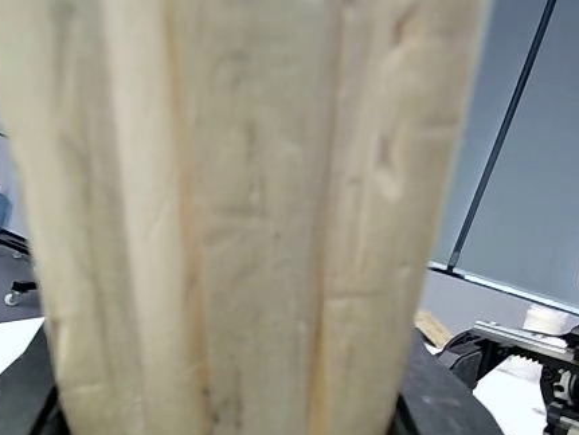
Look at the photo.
Ranking the spot at (563, 353) and the spot at (136, 65) by distance from the camera, which comes out farther? Reply in plain English. As for the spot at (563, 353) and the spot at (136, 65), the farther away is the spot at (563, 353).
Camera-to-spot at (370, 278) range (centimetres)? No need to be exact. Reply in plain English. The depth at the spot at (370, 278) is 5 cm.
How much distance separates the camera from the spot at (114, 98) (centimetres)? No need to be exact. Reply in plain English. The spot at (114, 98) is at a depth of 4 cm.
Find the distance between the spot at (101, 24) and the camera. I need it in centimetres. No need to be exact. Reply in plain English. The camera is separated from the spot at (101, 24) by 4 cm.
How far does the spot at (413, 271) lie from the point of view of this shot (centimetres)? No need to be exact. Reply in plain English. Relative to the camera, the spot at (413, 271) sits at a depth of 5 cm.
From this vantage point, how far off is the spot at (363, 426) (centimetres)? No need to be exact. Reply in plain English. By my estimate, the spot at (363, 426) is 6 cm from the camera.
How far is it from the spot at (101, 24) over to the spot at (370, 278) (centimetres)? No need to be exact. Reply in plain English. The actual distance between the spot at (101, 24) and the spot at (370, 278) is close to 4 cm.
